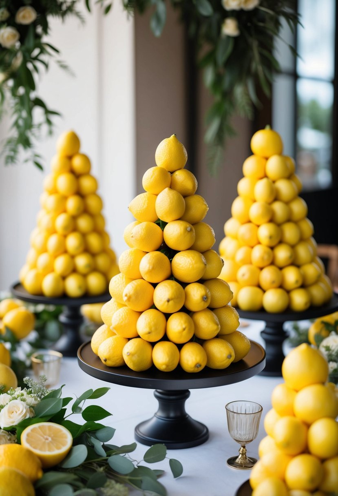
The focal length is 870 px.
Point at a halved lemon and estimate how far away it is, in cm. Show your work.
Location: (47, 442)
Edge pixels: (23, 431), (68, 450)
Size in the image = √((68 - 23)² + (450 - 431)²) = 49 px
Physical size ≈ 7.8 cm
Distance from the camera = focal length · physical size / size in the image = 870 · 7.8 / 49 = 138.5 cm
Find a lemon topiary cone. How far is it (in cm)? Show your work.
Location: (169, 279)
Edge pixels: (165, 138), (173, 368)
Size in the image = √((173 - 165)² + (368 - 138)²) = 230 px
Physical size ≈ 40.4 cm
Distance from the camera = focal length · physical size / size in the image = 870 · 40.4 / 230 = 152.8 cm
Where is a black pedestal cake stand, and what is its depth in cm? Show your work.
Location: (172, 393)
Edge pixels: (86, 372), (263, 368)
Size in the image = √((263 - 86)² + (372 - 368)²) = 177 px
Physical size ≈ 32.0 cm
Distance from the camera = focal length · physical size / size in the image = 870 · 32.0 / 177 = 157.3 cm
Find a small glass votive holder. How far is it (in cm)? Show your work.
Location: (47, 366)
Edge pixels: (43, 349), (52, 386)
Size in the image = √((52 - 43)² + (386 - 349)²) = 38 px
Physical size ≈ 8.0 cm
Distance from the camera = focal length · physical size / size in the image = 870 · 8.0 / 38 = 183.2 cm
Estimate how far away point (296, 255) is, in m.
1.942
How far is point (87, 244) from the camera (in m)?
2.088
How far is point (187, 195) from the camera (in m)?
1.594
